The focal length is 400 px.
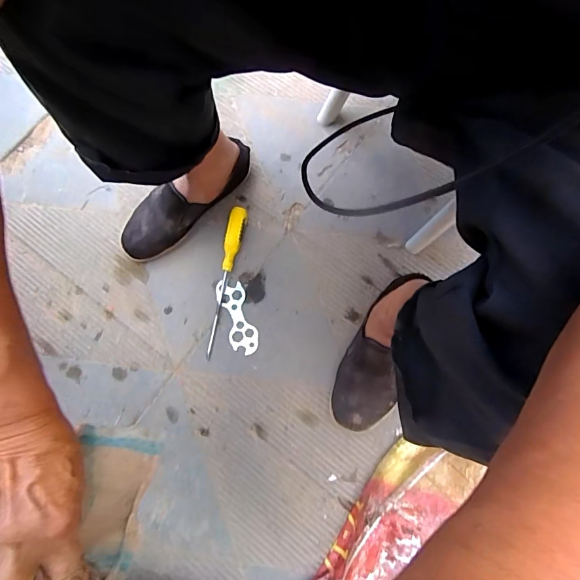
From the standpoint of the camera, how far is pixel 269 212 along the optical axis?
26.95 inches

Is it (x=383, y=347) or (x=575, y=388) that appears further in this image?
(x=383, y=347)

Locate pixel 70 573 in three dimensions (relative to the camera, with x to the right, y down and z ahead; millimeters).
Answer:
(-150, 193, 266)

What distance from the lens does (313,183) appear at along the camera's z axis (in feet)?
2.281

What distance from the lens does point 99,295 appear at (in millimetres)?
661

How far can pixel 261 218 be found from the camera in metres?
0.682

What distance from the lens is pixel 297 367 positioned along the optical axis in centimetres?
62.5

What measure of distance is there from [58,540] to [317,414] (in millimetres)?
401

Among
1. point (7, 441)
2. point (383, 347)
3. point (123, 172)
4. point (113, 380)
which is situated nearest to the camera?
point (7, 441)

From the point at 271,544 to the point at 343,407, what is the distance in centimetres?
22.0

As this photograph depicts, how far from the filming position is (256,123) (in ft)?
2.355

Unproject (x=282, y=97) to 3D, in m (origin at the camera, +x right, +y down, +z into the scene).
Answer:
(-0.014, -0.352, 0.736)

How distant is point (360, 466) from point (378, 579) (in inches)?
5.41

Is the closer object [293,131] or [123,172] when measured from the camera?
[123,172]

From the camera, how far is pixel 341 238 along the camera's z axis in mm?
669

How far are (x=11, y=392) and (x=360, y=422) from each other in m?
0.445

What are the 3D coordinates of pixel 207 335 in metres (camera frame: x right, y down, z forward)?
(-0.133, 0.073, 0.634)

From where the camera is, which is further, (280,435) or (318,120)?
(318,120)

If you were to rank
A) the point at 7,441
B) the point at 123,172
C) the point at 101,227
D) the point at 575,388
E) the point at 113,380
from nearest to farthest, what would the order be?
the point at 575,388
the point at 7,441
the point at 123,172
the point at 113,380
the point at 101,227

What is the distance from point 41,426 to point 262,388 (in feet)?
1.234

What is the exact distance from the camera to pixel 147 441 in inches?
16.26

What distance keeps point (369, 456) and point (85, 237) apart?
0.591m

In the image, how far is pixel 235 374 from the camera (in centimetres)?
62.1
